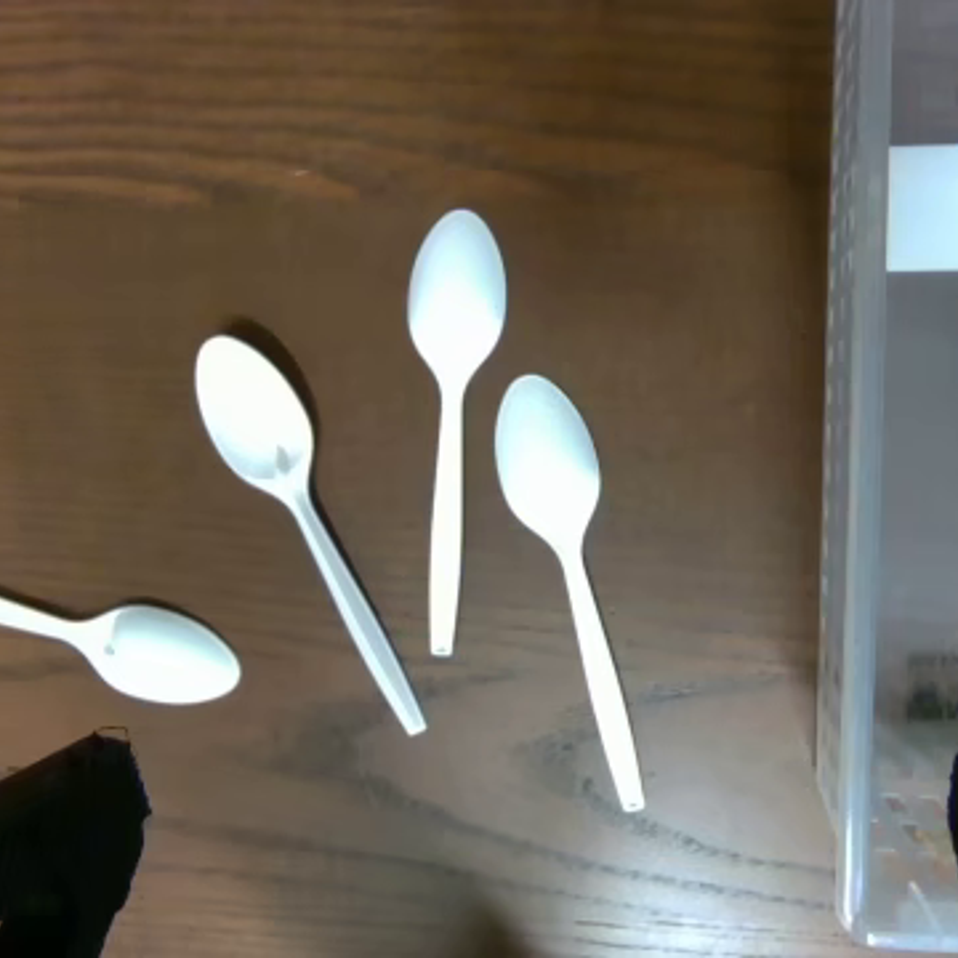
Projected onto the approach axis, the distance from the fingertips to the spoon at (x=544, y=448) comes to 22.6 centimeters.
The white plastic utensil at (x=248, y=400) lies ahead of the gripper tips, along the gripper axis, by 23.4 centimeters.
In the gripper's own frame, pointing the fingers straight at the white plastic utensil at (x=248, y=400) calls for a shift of 10.8 centimeters left and 4.4 centimeters down.
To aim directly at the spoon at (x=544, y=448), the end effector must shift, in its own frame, down.
